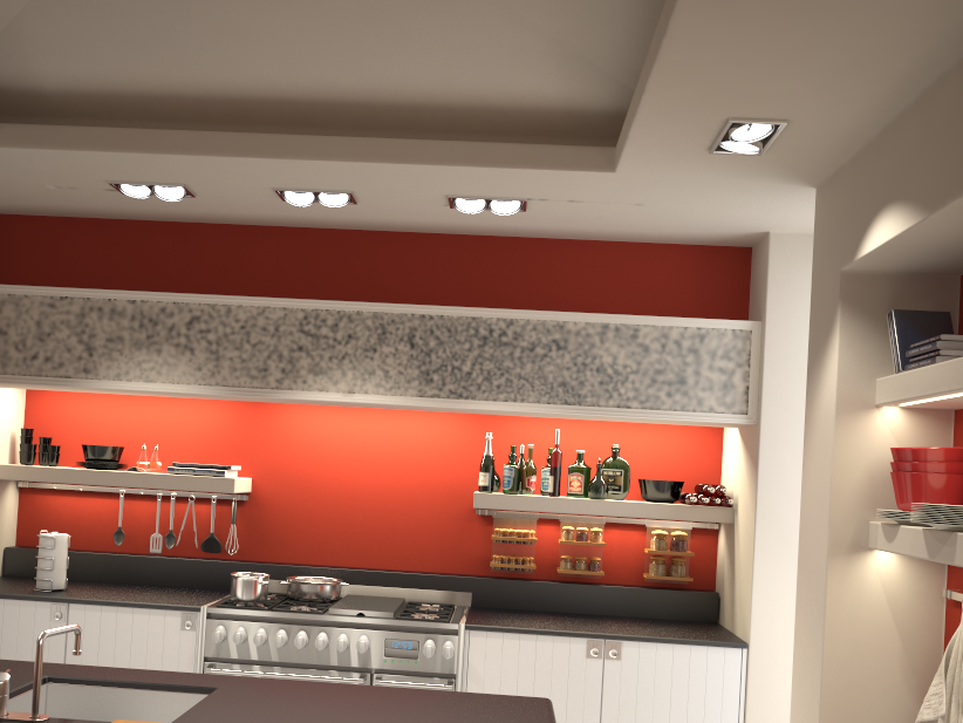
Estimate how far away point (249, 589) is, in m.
5.247
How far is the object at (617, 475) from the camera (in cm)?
570.0
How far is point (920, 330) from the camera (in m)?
3.657
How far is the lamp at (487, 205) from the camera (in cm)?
480.4
